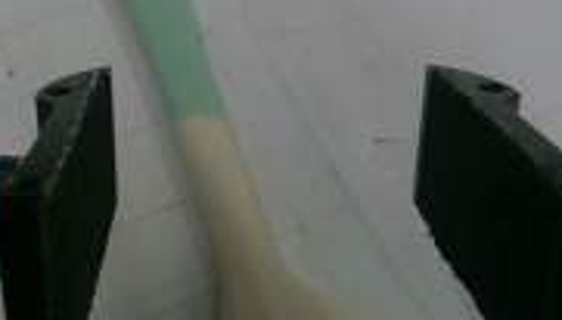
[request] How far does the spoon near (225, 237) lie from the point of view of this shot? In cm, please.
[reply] 13.5 centimeters.
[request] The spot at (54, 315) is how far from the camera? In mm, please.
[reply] 71 millimeters.
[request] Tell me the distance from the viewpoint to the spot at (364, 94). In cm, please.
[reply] 15.2 centimeters.
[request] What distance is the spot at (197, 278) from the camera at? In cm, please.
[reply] 13.3 centimeters.
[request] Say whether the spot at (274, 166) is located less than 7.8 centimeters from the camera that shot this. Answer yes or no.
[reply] No.
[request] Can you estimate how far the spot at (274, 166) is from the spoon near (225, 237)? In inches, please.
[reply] 0.8 inches.
